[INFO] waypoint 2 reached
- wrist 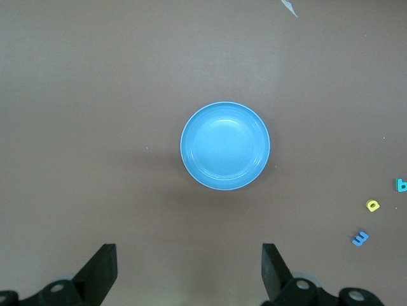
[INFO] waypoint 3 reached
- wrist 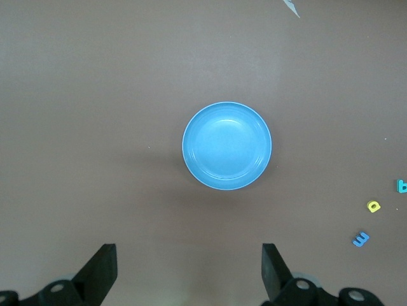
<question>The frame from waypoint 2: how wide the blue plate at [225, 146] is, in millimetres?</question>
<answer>The width of the blue plate at [225, 146] is 198 millimetres.</answer>
